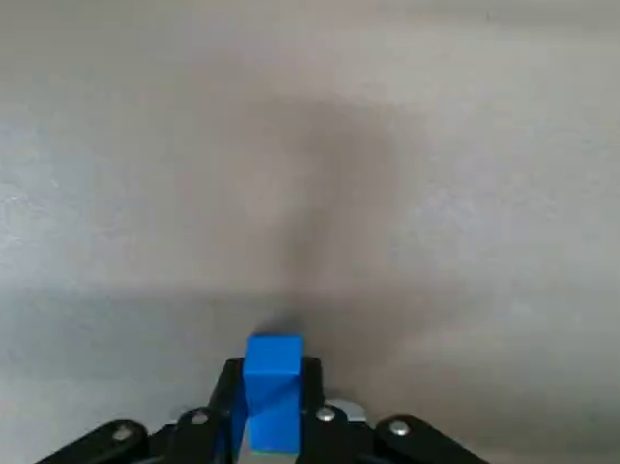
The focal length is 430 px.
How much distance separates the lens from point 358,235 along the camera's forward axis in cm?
13.9

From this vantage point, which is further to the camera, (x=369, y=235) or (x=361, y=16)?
(x=369, y=235)

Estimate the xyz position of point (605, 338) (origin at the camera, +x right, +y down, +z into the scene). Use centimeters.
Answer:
(10.5, 3.8, 15.5)

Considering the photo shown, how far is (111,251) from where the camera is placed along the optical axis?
0.14m

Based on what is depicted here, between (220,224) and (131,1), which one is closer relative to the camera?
(131,1)

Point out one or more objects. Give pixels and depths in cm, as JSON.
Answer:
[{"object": "blue cube", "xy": [272, 389], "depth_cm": 13.9}]

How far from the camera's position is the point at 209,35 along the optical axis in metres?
0.12

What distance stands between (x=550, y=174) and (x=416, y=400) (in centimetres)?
9.6

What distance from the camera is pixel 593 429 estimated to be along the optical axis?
17.3 cm

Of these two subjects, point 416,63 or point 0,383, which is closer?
point 416,63

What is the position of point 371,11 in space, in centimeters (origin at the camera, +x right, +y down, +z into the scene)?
(1.6, -5.9, 11.3)

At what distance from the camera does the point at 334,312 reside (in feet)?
0.50

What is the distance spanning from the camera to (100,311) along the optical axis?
0.499ft

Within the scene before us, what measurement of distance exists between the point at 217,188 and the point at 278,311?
0.160 ft

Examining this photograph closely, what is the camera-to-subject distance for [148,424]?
6.84 inches

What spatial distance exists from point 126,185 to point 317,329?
3.19 inches

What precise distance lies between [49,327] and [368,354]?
118 millimetres

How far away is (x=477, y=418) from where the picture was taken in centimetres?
17.1
